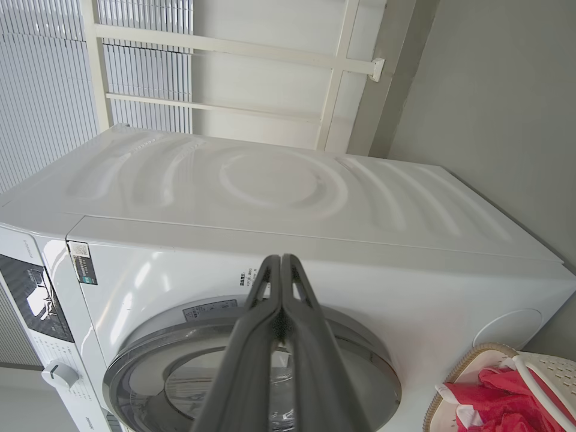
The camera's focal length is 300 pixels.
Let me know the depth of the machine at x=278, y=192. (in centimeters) 45.2 cm
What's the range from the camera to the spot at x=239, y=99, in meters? 1.069 m
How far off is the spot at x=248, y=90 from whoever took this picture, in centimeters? 105.6 cm
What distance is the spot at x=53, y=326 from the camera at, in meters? 0.418 m
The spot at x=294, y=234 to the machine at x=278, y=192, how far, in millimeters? 103 mm
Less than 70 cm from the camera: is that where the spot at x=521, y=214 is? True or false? true
